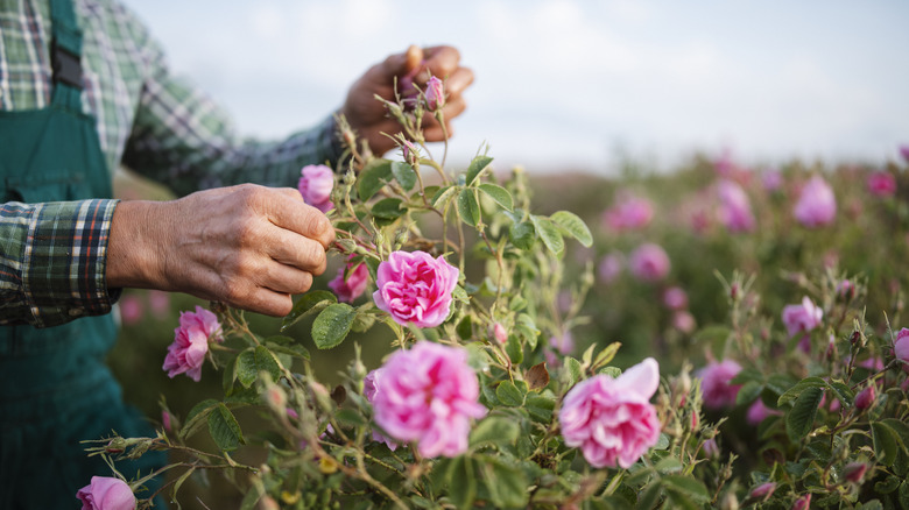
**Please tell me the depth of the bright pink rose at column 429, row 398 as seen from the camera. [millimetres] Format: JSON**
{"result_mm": 393}

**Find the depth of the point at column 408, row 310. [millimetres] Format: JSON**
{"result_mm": 475}

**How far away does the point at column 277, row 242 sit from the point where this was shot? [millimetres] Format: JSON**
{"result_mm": 537}

